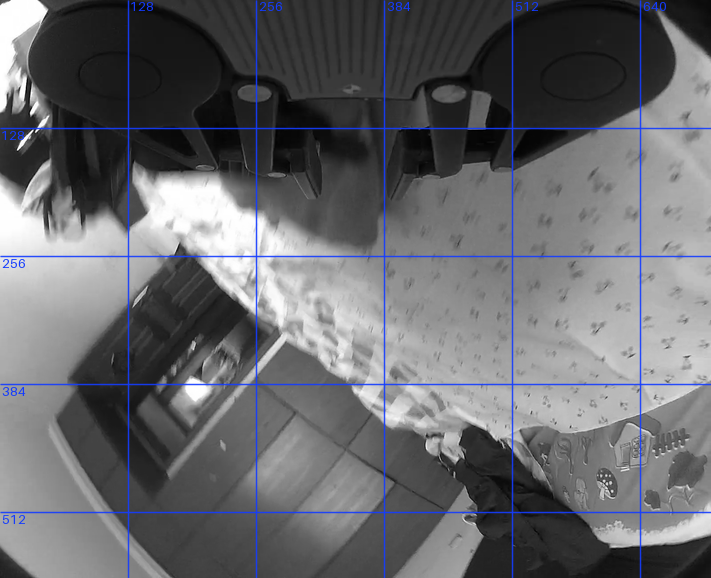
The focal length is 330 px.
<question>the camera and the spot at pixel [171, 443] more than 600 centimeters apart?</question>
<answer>no</answer>
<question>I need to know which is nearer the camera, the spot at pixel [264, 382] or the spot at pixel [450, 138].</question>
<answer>The spot at pixel [450, 138] is nearer the lens.</answer>
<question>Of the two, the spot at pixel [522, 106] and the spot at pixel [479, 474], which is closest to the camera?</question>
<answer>The nearer one is the spot at pixel [522, 106].</answer>
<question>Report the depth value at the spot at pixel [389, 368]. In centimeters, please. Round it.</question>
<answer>Around 71 centimeters.</answer>
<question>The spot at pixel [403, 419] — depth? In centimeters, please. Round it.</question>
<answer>104 centimeters from the camera.</answer>
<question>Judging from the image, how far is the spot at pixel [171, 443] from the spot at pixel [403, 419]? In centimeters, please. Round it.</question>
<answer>About 306 centimeters.</answer>
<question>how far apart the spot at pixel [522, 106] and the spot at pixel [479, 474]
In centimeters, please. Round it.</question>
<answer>It comes to 79 centimeters.</answer>
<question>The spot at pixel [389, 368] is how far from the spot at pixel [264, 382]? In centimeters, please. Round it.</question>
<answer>approx 177 centimeters</answer>
